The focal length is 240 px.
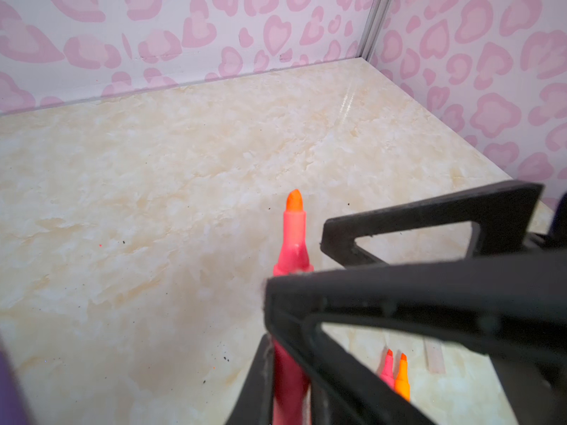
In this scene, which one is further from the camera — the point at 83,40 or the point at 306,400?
the point at 83,40

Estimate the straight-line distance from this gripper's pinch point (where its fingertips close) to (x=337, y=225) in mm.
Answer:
52

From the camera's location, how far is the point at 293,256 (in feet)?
0.271

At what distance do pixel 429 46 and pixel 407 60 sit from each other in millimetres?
60

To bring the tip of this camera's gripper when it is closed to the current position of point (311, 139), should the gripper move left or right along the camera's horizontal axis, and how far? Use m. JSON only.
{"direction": "right", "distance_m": 0.051}

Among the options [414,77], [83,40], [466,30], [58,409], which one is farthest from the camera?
[414,77]

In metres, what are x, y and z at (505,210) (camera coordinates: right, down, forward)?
(0.079, -0.001, 0.082)

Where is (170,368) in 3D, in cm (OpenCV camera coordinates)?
(-10.8, 14.0, 23.2)

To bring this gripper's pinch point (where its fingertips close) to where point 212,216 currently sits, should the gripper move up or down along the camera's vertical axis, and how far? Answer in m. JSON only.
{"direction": "up", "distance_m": 0.046}

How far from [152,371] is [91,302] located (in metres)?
0.096

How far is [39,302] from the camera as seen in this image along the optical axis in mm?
249

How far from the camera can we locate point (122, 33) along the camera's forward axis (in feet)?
1.354

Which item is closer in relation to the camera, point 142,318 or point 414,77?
point 142,318

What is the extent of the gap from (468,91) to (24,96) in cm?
86.5

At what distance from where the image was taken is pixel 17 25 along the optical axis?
350 mm

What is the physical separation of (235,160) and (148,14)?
28.2 cm

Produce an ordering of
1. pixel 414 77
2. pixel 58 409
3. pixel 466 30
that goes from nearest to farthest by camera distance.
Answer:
pixel 58 409
pixel 466 30
pixel 414 77

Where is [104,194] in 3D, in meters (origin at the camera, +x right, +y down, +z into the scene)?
(-0.239, -0.023, 0.326)

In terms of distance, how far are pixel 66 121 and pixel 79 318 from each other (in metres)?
0.310

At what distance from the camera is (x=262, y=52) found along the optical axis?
55.9cm

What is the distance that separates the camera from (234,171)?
378 millimetres

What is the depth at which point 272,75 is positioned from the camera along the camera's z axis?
548 millimetres

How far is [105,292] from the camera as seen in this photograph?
262 mm

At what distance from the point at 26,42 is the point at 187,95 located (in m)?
0.223

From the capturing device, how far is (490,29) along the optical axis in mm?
468

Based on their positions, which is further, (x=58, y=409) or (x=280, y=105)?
(x=280, y=105)

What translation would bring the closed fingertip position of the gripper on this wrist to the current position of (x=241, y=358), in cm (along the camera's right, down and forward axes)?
(-4.5, 8.8, 14.9)
